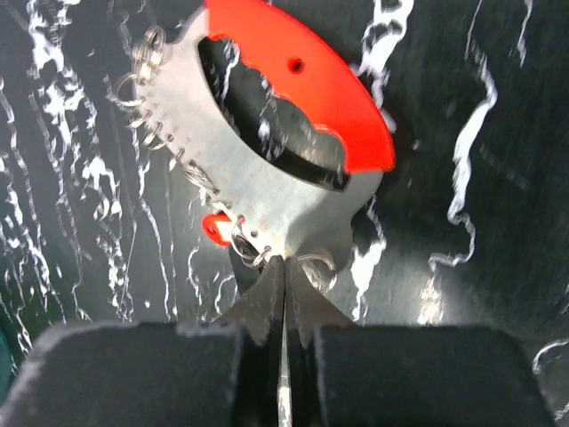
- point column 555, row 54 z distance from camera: 0.12 meters
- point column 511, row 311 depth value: 0.15 meters
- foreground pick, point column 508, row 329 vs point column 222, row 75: Point column 508, row 329
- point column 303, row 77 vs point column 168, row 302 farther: Point column 168, row 302
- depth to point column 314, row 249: 0.16 meters
